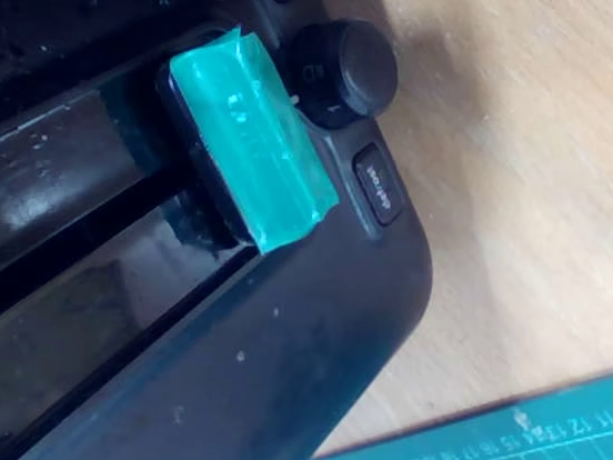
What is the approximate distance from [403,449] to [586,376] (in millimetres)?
133

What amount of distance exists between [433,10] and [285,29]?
65 millimetres

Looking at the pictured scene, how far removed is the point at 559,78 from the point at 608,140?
0.029 m

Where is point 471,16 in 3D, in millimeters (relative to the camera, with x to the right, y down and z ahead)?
(61, -80, 302)

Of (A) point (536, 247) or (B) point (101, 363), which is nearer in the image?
(B) point (101, 363)

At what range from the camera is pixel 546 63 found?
11.58 inches

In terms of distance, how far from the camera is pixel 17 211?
8.29 inches

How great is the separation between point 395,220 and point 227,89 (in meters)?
0.108

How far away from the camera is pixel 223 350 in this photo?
0.821ft

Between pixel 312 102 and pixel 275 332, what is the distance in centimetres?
7.8

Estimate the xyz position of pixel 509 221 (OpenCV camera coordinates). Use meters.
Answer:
(0.085, -0.003, 0.342)

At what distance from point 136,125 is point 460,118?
144 mm

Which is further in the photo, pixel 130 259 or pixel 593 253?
pixel 593 253

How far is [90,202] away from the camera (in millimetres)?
226

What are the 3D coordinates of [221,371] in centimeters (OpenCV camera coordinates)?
(-2.5, 4.1, 24.9)

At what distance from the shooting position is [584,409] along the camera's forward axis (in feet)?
1.207

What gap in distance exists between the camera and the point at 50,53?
0.724 ft

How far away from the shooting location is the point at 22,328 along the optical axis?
20.8 centimetres

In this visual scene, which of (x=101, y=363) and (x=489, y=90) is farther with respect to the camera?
(x=489, y=90)

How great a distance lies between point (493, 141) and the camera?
0.326 metres

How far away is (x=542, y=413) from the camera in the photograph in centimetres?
38.6
